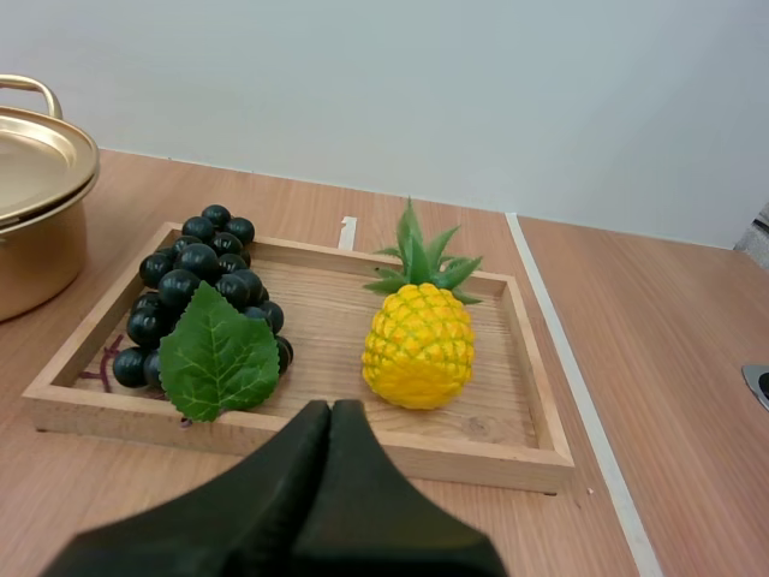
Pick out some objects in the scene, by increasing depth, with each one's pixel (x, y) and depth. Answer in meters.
- yellow toy pineapple: [418, 354]; 0.223 m
- wooden tray: [504, 429]; 0.259 m
- gold metal pot: [48, 165]; 0.280 m

